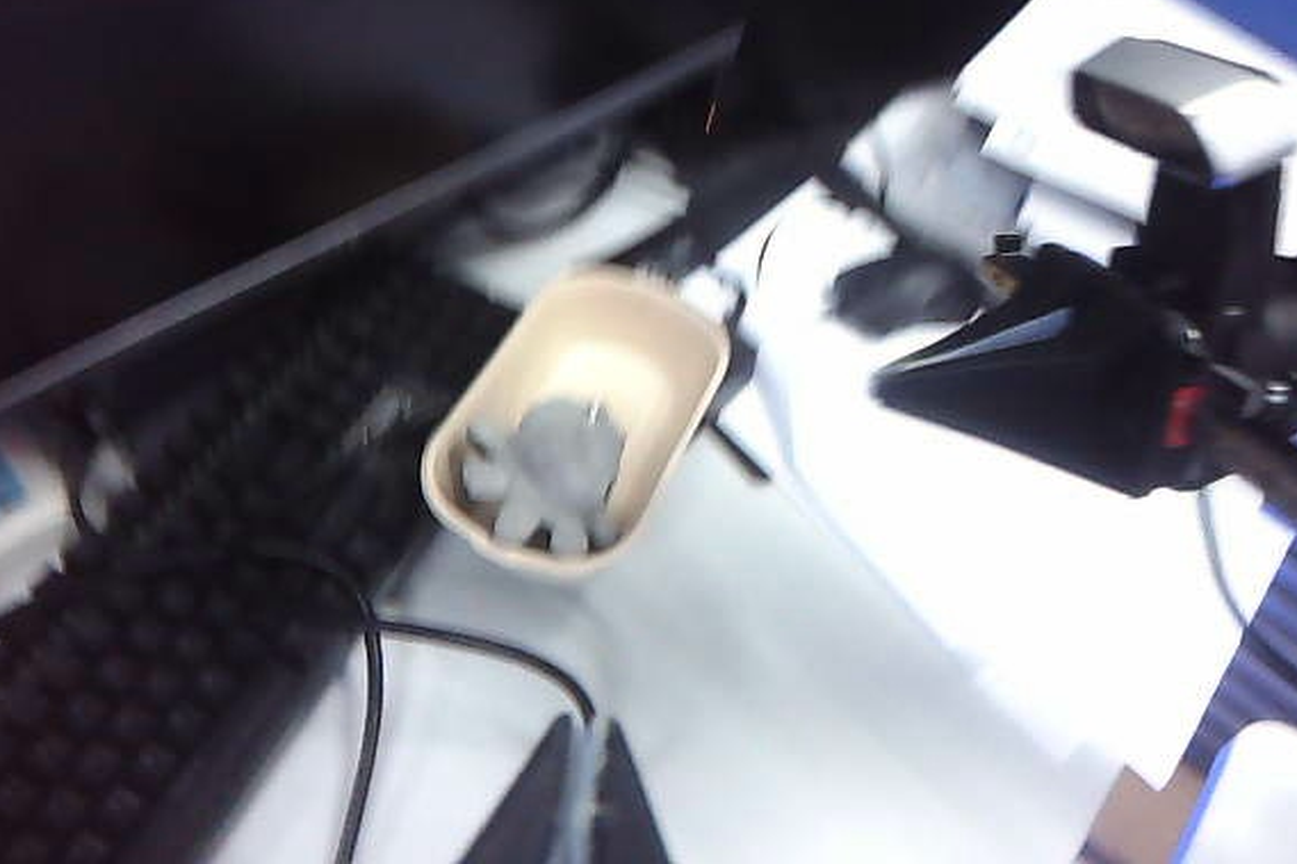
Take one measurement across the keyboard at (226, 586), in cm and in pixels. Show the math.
Real size ~ 13.2 cm
Opposite edges: (112, 504), (338, 667)
Size in pixels = sqrt((338 - 112)**2 + (667 - 504)**2) = 279 px
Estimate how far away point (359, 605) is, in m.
0.491
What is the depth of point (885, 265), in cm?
71.9
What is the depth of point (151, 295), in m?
0.440
